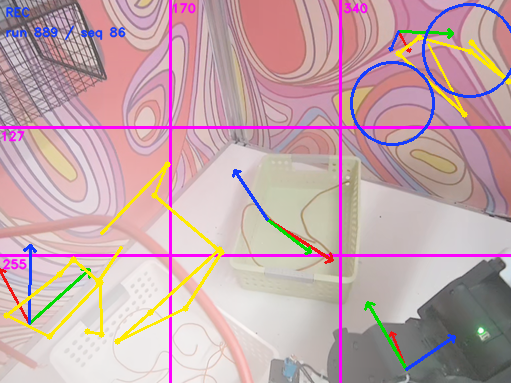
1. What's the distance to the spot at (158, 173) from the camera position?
The spot at (158, 173) is at a depth of 81.7 cm.
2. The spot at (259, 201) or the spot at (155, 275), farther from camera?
As for the spot at (259, 201) and the spot at (155, 275), the farther away is the spot at (259, 201).
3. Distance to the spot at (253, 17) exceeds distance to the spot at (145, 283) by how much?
The distance from the camera to the spot at (253, 17) exceeds that to the spot at (145, 283) by 19.2 cm.
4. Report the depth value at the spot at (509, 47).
The scene depth at the spot at (509, 47) is 56.1 cm.
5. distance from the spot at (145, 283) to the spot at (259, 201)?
Measured in 3D, the distance from the spot at (145, 283) to the spot at (259, 201) is 28.1 cm.
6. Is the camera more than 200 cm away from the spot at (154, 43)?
nope
